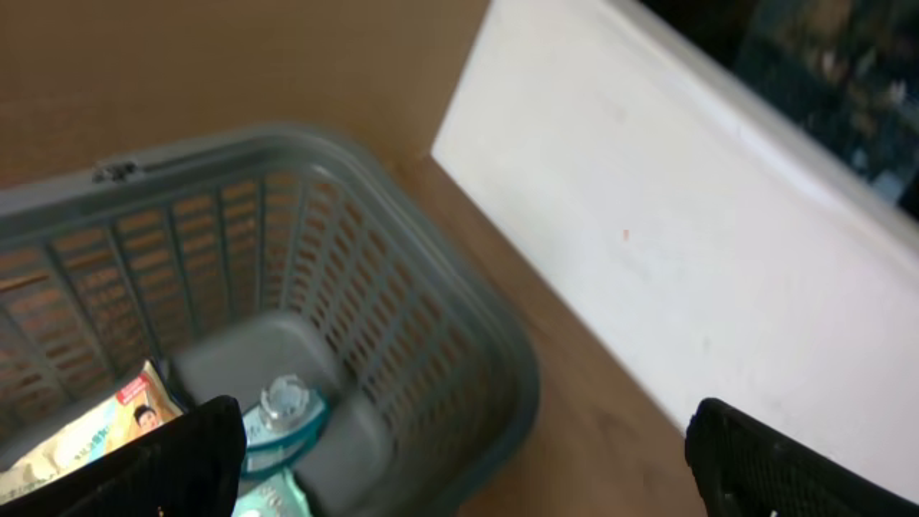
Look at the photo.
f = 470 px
From which side should air be blown at the grey basket at pixel 250,227 to move it away from the photo's middle, left or right?
=> right
Measured horizontally, which side edge of the photo is a shorter distance from the grey basket at pixel 250,227: right or left?
=> left
If the gripper slid straight sideways into the pale green packet at pixel 266,497, which side of the pale green packet at pixel 266,497, as the camera sees it, would not take the hit, left or right?
=> left
To drag the pale green packet at pixel 266,497 toward the centre of the photo, which way should it be pulled, right or left?
=> right
